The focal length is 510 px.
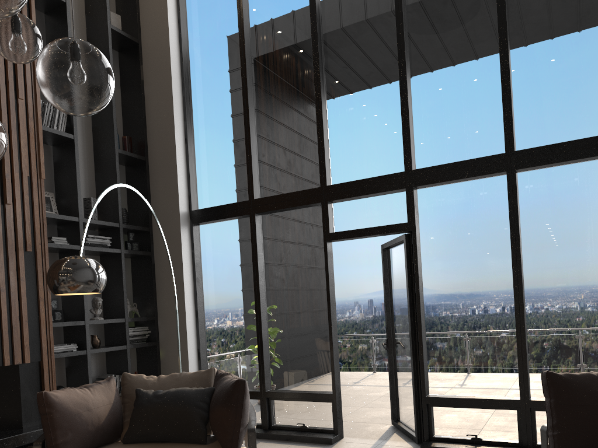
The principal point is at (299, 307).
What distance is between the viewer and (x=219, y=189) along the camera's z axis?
5778 millimetres

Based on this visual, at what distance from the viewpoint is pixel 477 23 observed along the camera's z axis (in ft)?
14.5

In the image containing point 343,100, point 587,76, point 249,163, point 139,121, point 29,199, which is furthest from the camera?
point 139,121

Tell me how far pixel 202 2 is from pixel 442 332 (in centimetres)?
457

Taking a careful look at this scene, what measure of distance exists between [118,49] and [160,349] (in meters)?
3.55

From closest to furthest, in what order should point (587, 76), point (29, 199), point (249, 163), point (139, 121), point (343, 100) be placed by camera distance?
point (587, 76)
point (29, 199)
point (343, 100)
point (249, 163)
point (139, 121)

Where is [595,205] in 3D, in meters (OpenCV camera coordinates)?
(2.34, -0.80, 4.02)

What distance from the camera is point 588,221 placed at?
4051mm

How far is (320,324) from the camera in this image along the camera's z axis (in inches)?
205

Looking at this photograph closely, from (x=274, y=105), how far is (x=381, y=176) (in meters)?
1.52

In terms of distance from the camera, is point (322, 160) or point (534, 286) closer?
point (534, 286)

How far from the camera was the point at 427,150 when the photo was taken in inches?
183

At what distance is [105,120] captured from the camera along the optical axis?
219 inches

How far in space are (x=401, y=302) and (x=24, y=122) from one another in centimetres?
380

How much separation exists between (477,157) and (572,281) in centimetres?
131

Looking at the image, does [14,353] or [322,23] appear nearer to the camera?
[14,353]

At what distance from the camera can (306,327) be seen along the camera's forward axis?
17.4 feet

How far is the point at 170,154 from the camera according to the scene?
5761 millimetres

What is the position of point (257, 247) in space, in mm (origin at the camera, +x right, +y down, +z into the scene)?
(-444, -633, 5433)

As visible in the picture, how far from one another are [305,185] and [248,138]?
841 mm

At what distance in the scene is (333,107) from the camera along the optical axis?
508 centimetres

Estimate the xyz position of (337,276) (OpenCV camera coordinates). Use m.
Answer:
(1.77, -1.40, 23.63)

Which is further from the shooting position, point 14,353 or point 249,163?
point 249,163
